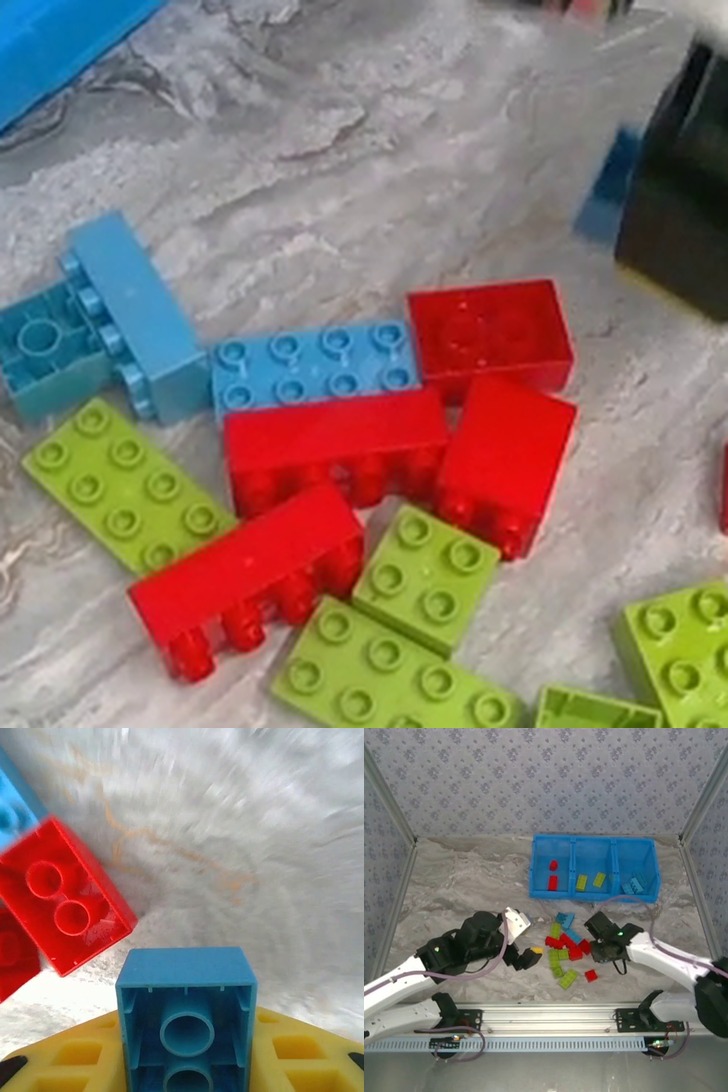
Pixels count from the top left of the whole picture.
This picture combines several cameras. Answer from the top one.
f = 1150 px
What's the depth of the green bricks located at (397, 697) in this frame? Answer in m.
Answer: 0.311
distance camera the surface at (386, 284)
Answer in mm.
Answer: 393
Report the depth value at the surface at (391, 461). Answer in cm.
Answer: 33.1
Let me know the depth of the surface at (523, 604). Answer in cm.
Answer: 33.6
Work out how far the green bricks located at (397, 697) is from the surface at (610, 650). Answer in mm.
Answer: 65
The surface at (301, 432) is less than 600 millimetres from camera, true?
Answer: yes
